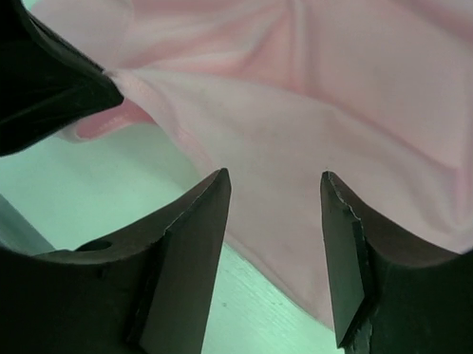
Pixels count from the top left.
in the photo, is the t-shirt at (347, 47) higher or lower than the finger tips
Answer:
In the photo, the t-shirt at (347, 47) appears higher than the finger tips.
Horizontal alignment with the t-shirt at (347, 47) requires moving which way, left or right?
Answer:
I'm going with right.
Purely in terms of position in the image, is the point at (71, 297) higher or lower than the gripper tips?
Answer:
The point at (71, 297) is lower in the image.
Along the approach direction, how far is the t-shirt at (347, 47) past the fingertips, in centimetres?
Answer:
The t-shirt at (347, 47) is 20.3 centimetres ahead.
